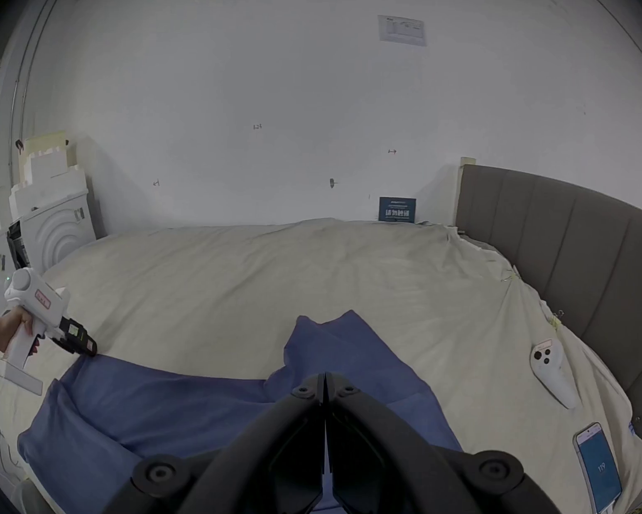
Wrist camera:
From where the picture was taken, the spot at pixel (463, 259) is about 61.4 cm away.
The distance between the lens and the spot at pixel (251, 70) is 85.4 cm.
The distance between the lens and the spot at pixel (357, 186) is 104.9 cm.
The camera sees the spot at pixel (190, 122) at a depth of 95.9 cm.
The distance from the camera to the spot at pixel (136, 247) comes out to 86.0 cm.
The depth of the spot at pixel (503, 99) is 77.3 cm.
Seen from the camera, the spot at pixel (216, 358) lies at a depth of 33.9 cm.
